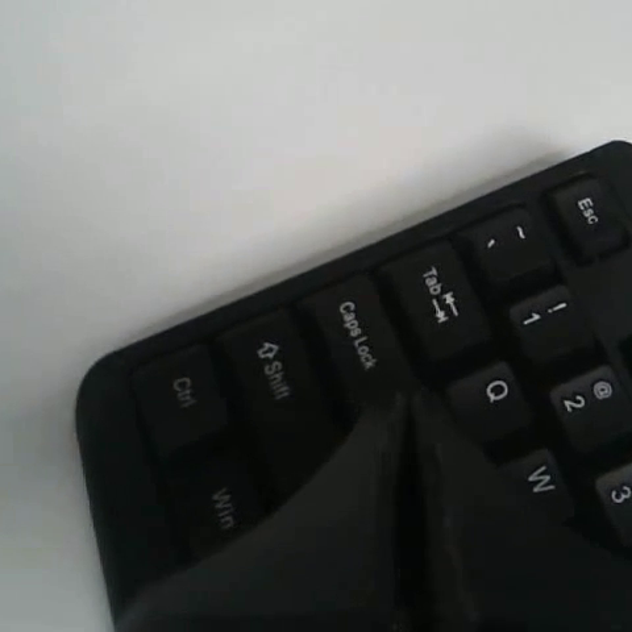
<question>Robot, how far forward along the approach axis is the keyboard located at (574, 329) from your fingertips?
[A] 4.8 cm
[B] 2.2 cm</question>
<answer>B</answer>
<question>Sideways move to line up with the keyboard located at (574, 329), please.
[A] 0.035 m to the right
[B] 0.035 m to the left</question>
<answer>A</answer>
